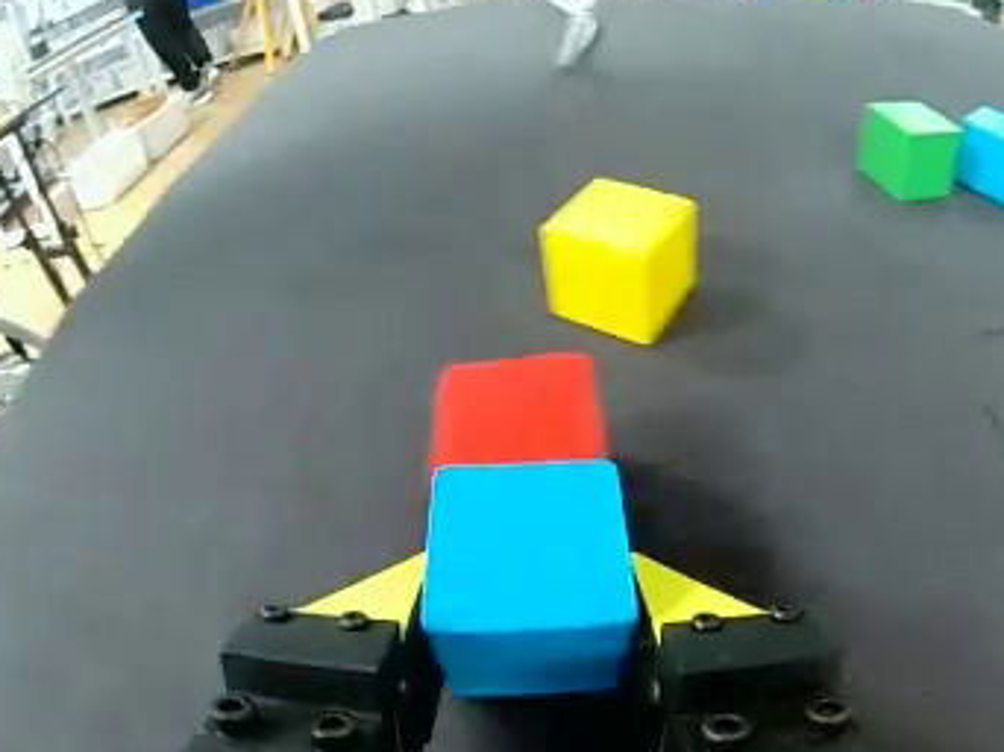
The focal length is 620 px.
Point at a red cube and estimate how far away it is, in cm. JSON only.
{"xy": [521, 406], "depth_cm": 10.9}
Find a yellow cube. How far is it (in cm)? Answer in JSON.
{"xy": [620, 257], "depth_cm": 15.0}
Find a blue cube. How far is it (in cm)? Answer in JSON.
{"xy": [526, 574], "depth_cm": 8.2}
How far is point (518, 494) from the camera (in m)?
0.09
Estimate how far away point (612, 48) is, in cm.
37.0
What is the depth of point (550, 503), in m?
0.09
